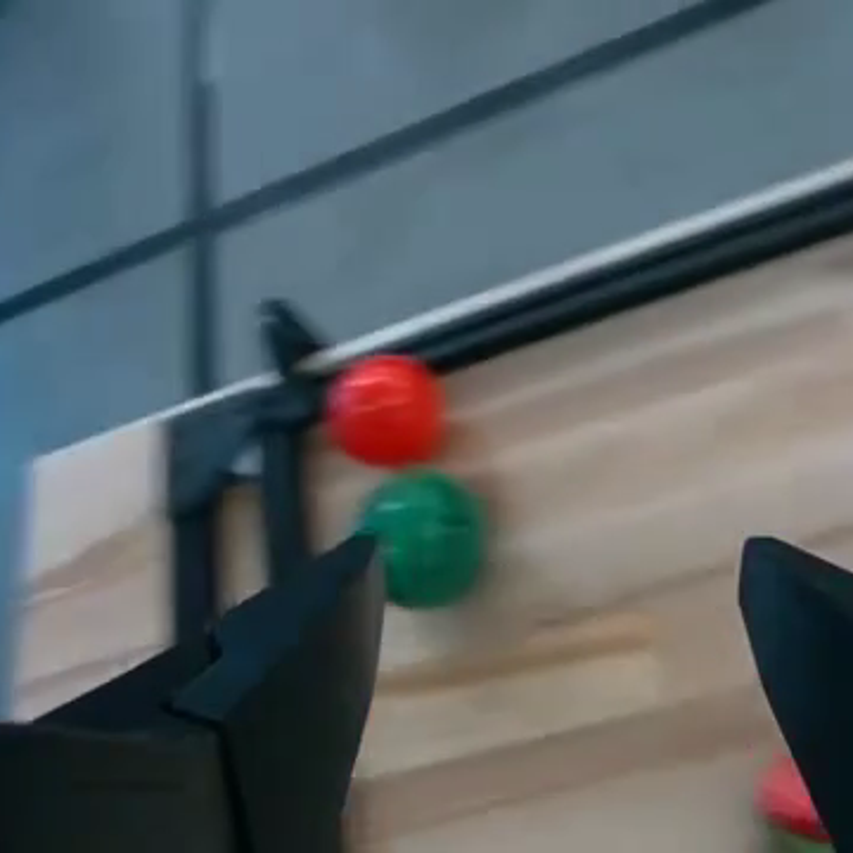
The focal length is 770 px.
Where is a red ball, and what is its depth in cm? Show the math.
Location: (385, 406)
Endpoints: (328, 411), (441, 411)
Span in the image = 441 - 328 = 113 px
Actual span ≈ 5.5 cm
Depth = focal length × actual span / span in the image = 770 × 5.5 / 113 = 37.5 cm
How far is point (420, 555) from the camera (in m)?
0.316
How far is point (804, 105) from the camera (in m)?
1.451
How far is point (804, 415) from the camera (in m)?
0.342
